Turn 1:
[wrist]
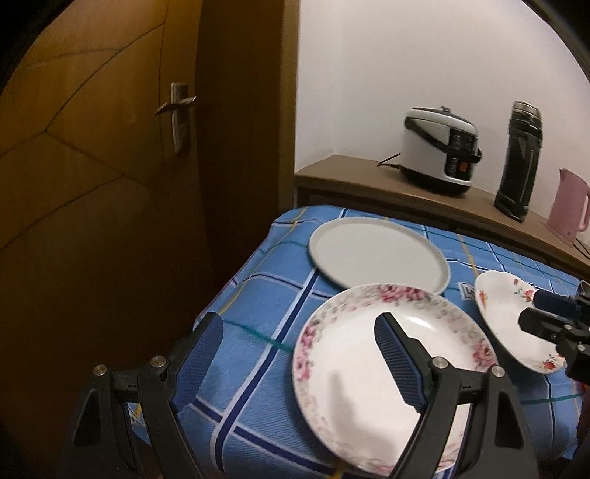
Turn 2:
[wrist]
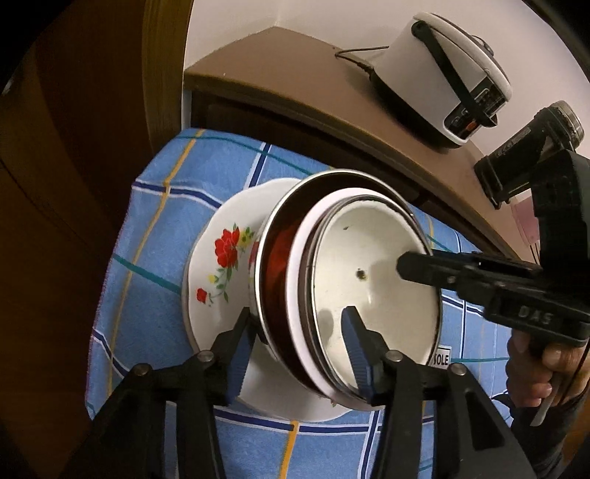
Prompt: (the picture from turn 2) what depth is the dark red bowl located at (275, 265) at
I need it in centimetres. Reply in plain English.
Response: Roughly 9.5 cm.

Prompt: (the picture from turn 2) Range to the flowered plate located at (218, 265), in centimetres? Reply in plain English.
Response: I'd estimate 13.6 cm.

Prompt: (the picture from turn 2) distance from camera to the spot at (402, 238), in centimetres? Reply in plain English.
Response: 13.7 cm.

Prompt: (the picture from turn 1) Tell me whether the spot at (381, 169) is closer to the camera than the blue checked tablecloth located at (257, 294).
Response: no

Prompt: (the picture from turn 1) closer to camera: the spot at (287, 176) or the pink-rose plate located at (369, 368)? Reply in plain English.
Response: The pink-rose plate located at (369, 368).

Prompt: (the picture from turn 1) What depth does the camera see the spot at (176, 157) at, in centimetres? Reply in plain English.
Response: 39.3 cm from the camera.

